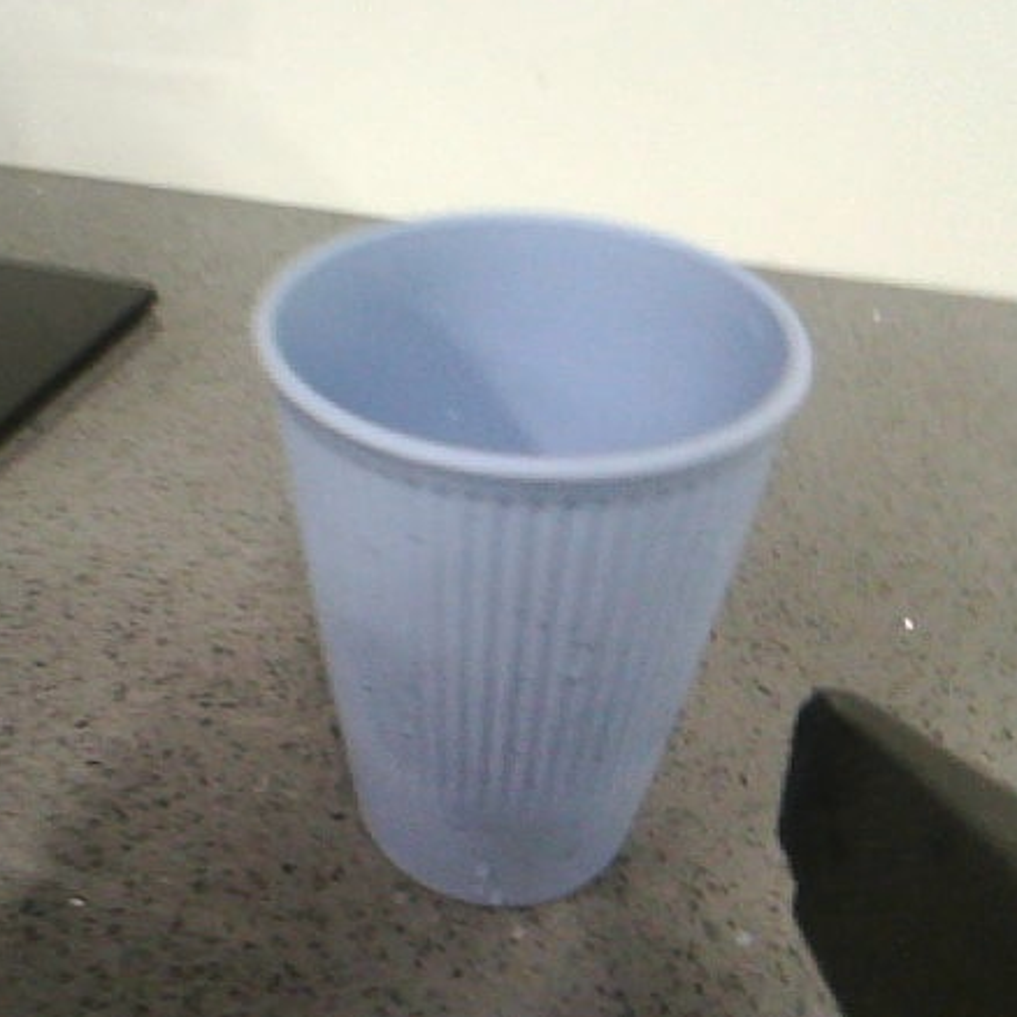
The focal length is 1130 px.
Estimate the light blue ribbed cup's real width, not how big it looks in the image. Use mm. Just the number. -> 70
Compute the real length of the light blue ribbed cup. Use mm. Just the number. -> 115
